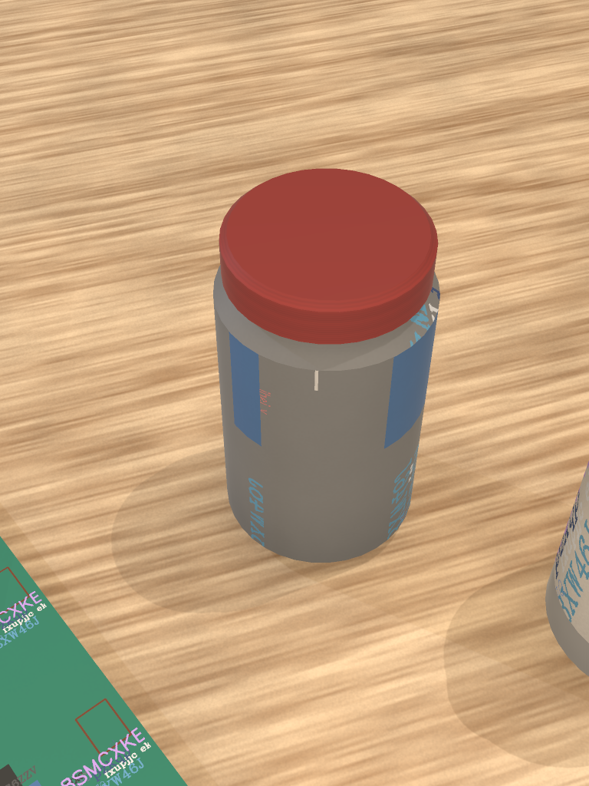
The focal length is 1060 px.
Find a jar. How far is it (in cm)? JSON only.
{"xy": [324, 358], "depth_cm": 26.6}
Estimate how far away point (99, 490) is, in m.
0.357
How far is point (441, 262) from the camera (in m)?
0.435
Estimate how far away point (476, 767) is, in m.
0.295
